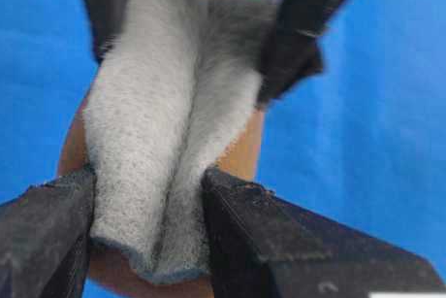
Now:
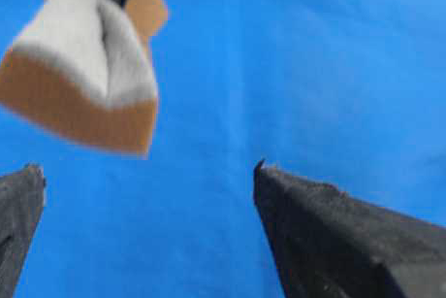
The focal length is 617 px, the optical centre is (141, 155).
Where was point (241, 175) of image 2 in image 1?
[332, 157]
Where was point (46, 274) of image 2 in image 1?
hidden
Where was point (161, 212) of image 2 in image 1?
hidden
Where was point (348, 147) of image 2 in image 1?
out of view
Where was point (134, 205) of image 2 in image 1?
hidden
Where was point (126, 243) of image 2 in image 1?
hidden
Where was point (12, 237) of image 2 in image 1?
on the gripper
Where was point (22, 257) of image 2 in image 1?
on the gripper
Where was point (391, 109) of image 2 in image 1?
out of view
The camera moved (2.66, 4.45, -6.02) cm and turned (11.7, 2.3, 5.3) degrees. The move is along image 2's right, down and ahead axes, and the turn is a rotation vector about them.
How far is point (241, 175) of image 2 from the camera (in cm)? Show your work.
Same point in image 1: (332, 157)
Lens distortion: small
Without the rotation = (332, 157) rotated by (-11.7, -2.3, -5.3) degrees = (314, 267)
Disparity in y = 267 − 175 = 92 px
Pixels from centre = 267 − 155 = 112 px
Depth = (focal length × move down − pixels from centre × move ahead) ÷ disparity = (617 × 4.45 − 112 × (-6.02)) ÷ 92 = (2745.65 − (-674.24)) ÷ 92 = 3419.89 ÷ 92 = 37.2 cm
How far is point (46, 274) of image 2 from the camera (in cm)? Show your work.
Same point in image 1: hidden, so can't triangulate
Estimated depth ≈ 33.2 cm
